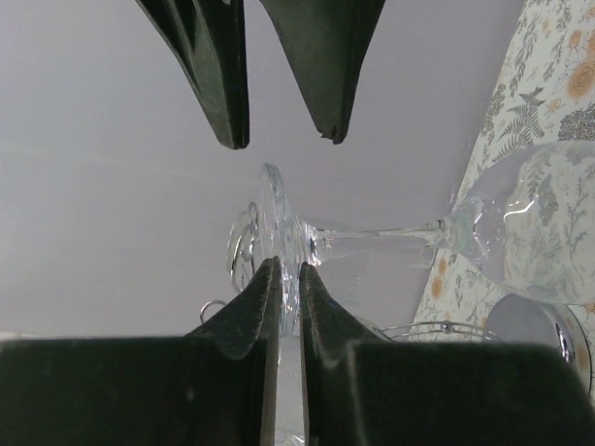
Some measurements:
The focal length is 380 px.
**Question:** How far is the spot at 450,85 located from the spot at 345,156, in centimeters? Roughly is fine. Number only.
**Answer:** 20

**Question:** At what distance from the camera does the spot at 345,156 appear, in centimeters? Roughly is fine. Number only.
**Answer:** 65

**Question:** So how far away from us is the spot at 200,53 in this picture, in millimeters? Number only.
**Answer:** 122

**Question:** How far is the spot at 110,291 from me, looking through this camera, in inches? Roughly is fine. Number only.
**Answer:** 29

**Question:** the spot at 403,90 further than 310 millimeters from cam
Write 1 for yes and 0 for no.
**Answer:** 1

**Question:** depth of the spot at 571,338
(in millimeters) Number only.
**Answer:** 363

